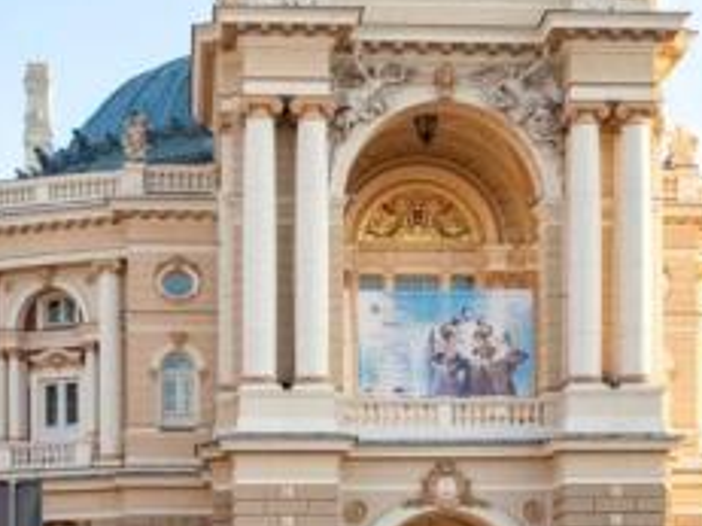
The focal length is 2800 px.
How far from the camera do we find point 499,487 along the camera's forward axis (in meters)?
72.5

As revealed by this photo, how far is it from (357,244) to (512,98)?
25.6 ft

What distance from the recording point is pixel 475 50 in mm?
73379

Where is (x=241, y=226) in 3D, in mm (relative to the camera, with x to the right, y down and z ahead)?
(-2845, -948, 72901)

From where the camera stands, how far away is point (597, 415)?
71.7 m

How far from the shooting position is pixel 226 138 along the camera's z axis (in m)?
74.1

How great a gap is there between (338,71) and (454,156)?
21.5 ft

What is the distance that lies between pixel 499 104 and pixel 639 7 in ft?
14.6

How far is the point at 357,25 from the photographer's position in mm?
72207

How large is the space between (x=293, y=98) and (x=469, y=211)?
941 centimetres

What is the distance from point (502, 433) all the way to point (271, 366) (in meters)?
6.30

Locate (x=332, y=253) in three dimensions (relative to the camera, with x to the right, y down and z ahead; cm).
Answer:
(-47, -24, 7295)

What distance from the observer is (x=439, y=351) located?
244 feet

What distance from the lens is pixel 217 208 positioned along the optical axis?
78.8 metres

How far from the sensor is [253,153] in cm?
7211

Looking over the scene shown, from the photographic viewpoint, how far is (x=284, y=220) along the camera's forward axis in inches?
2865

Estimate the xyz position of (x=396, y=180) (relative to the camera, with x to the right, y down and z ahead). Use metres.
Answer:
(1.29, -2.32, 79.34)

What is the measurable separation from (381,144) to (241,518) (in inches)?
491
